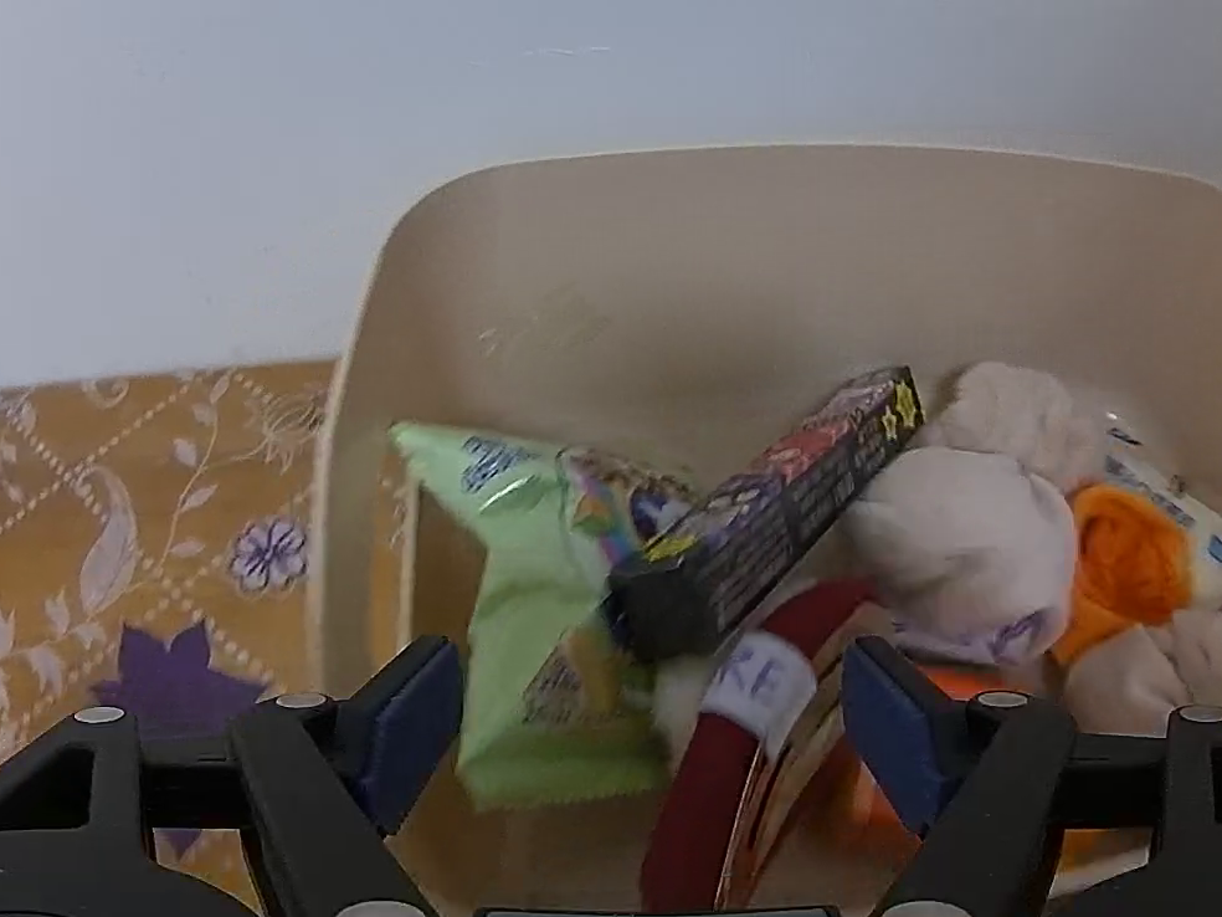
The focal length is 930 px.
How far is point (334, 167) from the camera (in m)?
0.28
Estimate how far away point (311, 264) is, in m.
0.31
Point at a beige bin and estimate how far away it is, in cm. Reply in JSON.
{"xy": [660, 306], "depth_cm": 29.0}
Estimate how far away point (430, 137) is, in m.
0.28
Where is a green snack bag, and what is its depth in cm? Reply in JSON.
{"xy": [556, 705], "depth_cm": 21.1}
